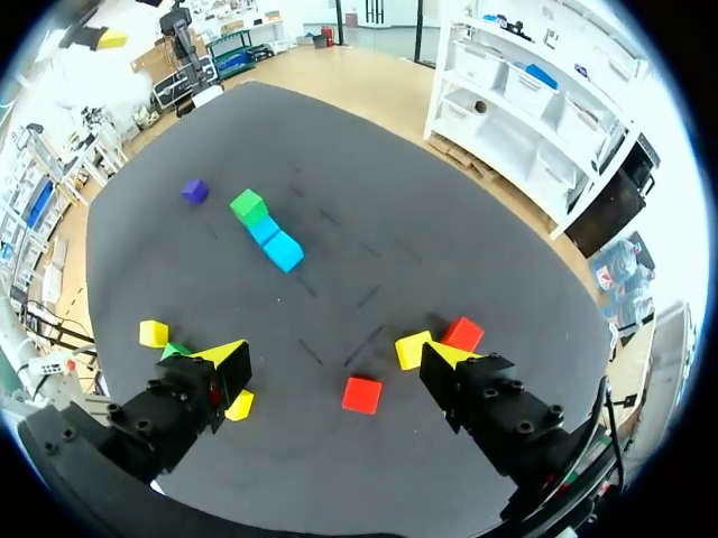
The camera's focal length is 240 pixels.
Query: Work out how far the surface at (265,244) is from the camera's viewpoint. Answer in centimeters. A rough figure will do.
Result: roughly 26 cm
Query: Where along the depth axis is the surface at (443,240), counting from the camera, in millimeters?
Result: roughly 280 mm
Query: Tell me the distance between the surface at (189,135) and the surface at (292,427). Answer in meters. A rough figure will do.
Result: roughly 0.65 m
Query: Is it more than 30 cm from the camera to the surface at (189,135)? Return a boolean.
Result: true
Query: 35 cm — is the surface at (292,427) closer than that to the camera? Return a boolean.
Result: true
